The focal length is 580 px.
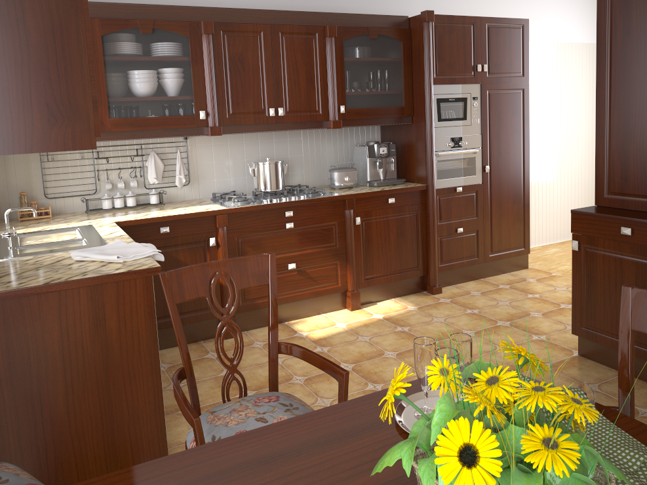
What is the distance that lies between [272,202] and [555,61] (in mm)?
3431

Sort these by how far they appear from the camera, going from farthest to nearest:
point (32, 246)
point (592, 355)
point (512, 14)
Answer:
point (512, 14)
point (592, 355)
point (32, 246)

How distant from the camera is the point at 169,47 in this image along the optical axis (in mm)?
3344

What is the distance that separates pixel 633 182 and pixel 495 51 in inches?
75.2

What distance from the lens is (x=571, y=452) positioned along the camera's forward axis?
699mm

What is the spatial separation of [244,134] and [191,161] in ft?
1.41

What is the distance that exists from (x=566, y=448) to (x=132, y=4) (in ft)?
10.7

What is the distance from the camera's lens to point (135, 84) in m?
3.29

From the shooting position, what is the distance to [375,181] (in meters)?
4.19

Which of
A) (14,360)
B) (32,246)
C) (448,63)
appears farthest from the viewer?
(448,63)

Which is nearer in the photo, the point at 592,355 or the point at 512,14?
the point at 592,355

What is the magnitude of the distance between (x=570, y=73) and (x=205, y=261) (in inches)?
161

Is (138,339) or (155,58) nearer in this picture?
(138,339)

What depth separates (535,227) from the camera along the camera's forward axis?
18.4 feet

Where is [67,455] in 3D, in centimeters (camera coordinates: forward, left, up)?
(213, 91, -75)

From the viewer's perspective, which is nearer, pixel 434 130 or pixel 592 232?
pixel 592 232

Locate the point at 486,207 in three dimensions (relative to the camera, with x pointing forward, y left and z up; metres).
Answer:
(4.52, -1.27, 0.28)

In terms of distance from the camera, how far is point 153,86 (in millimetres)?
3340

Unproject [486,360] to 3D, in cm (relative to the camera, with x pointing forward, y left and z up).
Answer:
(316, -87, -63)

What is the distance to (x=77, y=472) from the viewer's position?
7.07ft

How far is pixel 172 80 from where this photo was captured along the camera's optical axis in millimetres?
3385

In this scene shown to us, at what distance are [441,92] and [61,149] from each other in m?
2.93

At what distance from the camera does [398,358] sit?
3.25 metres
